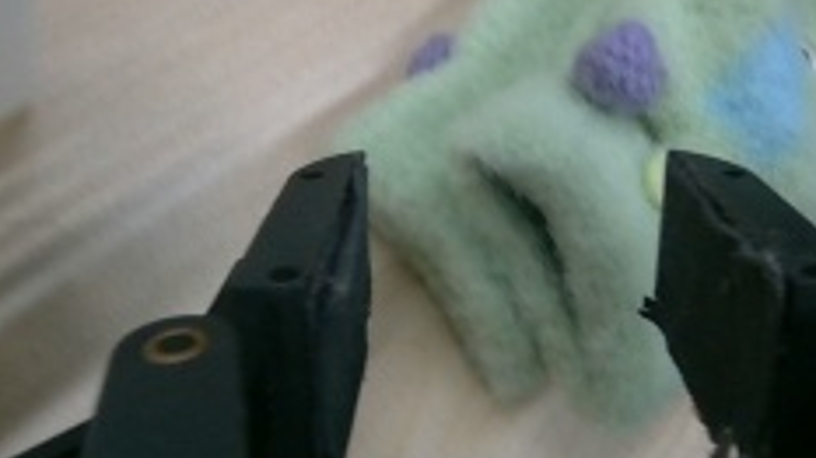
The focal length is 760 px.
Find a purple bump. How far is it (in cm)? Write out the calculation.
Location: (621, 64)
Opposite edges: (599, 33), (640, 114)
Apparent size = √((640 - 599)² + (114 - 33)²) = 91 px
Real size ≈ 1.6 cm
Depth = focal length · real size / apparent size = 760 · 1.6 / 91 = 13.4 cm
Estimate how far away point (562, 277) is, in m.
0.14
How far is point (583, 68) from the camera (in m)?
0.13
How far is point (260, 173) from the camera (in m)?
0.14
